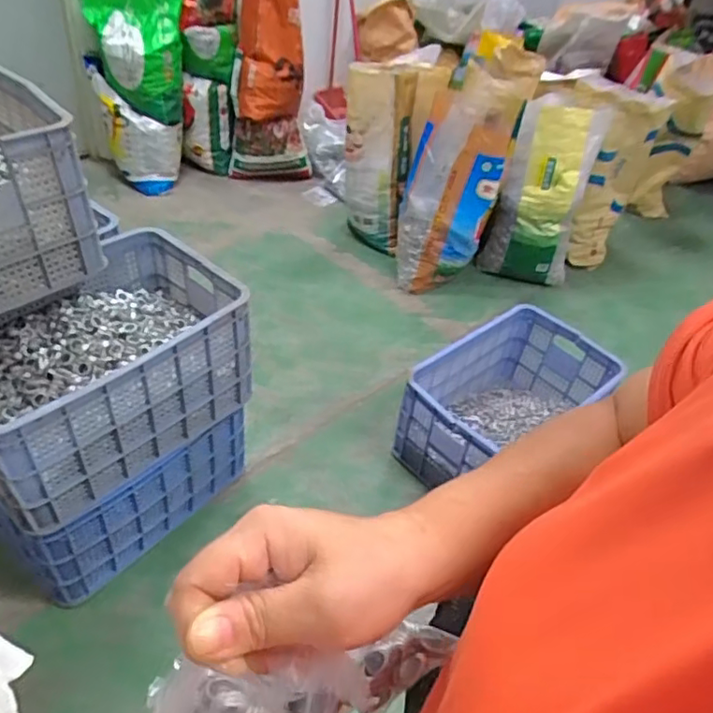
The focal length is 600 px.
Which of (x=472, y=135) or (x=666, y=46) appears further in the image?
(x=666, y=46)

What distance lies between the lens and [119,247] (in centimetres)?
133.8

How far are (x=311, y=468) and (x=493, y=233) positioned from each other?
1041 millimetres

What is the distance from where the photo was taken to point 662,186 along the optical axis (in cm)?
229.5

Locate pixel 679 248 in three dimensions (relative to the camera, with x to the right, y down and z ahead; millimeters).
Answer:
(1232, -412, 2288)

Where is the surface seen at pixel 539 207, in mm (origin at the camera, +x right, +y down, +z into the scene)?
(579, -473, 1900)

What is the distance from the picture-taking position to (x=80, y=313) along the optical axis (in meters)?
1.22

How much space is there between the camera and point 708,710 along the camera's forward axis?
0.492 feet

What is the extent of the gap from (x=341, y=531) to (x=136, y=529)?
117.3 centimetres

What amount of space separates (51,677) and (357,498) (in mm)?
730

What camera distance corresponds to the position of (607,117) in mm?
1673

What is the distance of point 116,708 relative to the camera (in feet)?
3.63

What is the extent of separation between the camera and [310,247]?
241.7cm

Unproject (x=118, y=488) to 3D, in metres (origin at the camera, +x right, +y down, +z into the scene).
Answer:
(-0.468, 0.260, 1.179)

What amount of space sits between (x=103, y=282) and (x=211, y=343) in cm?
37.5

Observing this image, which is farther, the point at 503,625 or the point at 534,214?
the point at 534,214

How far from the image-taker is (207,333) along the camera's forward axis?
1.14 meters

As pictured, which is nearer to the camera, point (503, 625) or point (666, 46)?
point (503, 625)

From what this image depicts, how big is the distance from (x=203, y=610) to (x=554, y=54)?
86.45 inches

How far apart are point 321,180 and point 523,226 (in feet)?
3.58

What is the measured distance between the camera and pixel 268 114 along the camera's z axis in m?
2.67

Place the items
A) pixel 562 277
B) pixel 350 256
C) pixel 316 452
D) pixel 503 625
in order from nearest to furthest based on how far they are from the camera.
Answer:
pixel 503 625 < pixel 316 452 < pixel 562 277 < pixel 350 256

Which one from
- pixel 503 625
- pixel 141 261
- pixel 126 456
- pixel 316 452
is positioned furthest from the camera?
pixel 316 452
